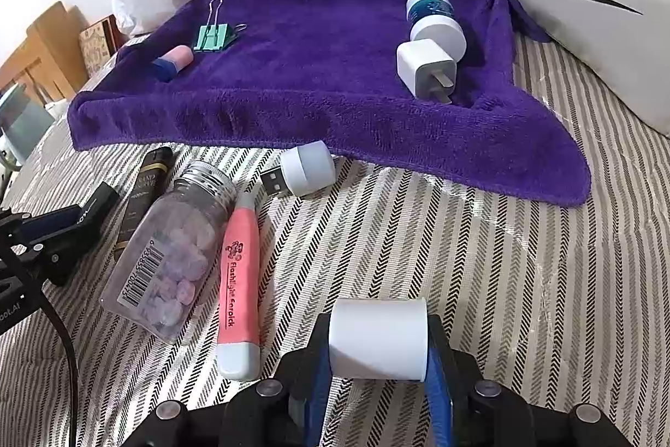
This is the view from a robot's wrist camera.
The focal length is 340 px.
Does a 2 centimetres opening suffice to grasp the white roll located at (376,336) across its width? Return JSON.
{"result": false}

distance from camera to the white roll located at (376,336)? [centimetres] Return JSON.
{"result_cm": 10.1}

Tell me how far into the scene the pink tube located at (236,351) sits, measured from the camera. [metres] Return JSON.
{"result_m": 0.114}

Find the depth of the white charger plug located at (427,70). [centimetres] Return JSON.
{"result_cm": 16.6}

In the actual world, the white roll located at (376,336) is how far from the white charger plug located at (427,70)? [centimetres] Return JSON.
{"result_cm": 14.1}

